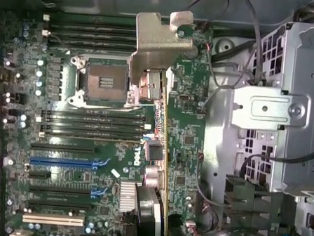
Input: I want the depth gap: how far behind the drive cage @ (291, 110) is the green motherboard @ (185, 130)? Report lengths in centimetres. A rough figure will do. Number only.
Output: 7
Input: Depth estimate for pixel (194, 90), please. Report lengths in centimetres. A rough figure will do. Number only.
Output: 40
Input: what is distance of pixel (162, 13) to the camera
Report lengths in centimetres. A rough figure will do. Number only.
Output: 38
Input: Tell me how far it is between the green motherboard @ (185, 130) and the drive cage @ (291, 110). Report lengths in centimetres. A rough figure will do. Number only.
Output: 13
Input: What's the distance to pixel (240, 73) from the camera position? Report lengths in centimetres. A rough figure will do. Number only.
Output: 42
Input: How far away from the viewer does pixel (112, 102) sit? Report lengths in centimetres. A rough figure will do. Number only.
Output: 39
